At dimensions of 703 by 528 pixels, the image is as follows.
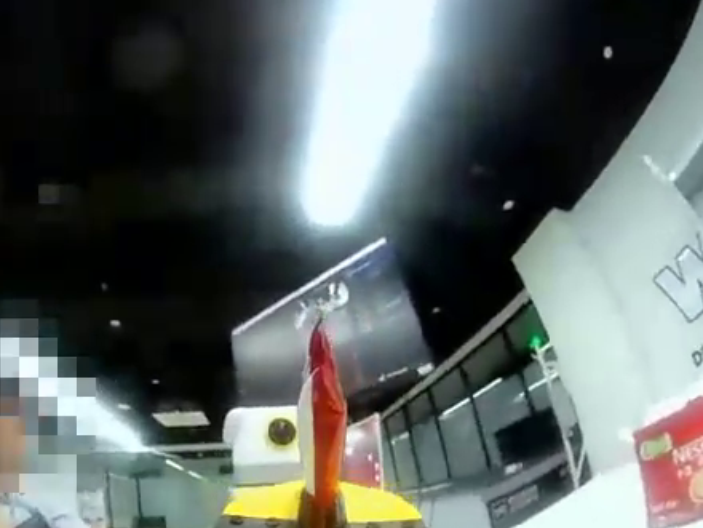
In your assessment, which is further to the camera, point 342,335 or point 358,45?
point 358,45

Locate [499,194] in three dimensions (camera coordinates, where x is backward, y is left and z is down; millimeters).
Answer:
(-2380, -1123, -565)

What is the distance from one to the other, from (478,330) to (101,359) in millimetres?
4402

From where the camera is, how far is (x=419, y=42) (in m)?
1.382

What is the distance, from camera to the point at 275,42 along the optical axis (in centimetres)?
143.7

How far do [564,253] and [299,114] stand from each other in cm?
222.6

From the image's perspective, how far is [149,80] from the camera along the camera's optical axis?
1.386m

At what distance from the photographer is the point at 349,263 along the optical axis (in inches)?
33.17

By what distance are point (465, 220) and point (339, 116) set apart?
4.426 feet

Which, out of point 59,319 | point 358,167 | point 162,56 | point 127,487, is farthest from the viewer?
point 127,487

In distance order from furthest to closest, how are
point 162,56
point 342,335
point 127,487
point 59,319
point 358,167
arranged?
point 127,487
point 59,319
point 358,167
point 162,56
point 342,335

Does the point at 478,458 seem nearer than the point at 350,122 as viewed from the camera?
No

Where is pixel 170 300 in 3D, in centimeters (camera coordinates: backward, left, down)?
(-254.1, 151.9, 25.9)

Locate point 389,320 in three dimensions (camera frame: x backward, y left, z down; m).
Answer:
(-0.718, -0.081, 0.121)

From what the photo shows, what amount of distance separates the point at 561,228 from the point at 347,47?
214.6cm

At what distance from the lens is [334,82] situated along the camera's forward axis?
1.535 metres

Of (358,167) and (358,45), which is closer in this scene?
(358,45)

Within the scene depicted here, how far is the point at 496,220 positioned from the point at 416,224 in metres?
0.697

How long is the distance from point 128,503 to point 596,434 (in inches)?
233.92

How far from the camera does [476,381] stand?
13.028ft

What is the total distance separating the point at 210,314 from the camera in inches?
109.32

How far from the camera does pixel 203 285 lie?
2520mm

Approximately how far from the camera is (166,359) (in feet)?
10.179
